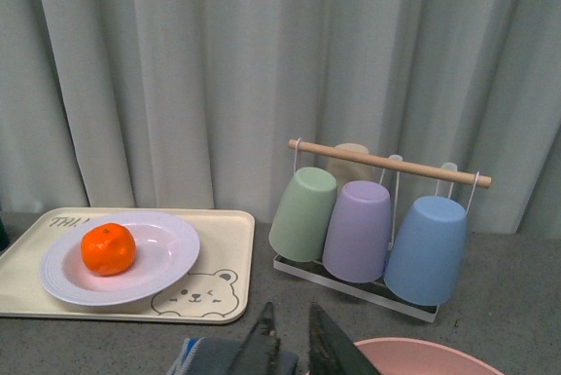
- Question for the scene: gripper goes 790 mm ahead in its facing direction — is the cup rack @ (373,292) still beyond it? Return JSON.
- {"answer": false}
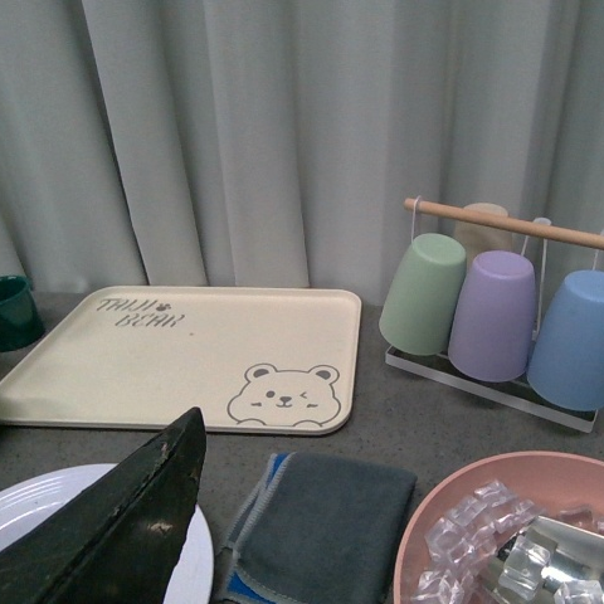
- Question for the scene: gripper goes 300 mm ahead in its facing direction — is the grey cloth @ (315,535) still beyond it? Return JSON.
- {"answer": false}
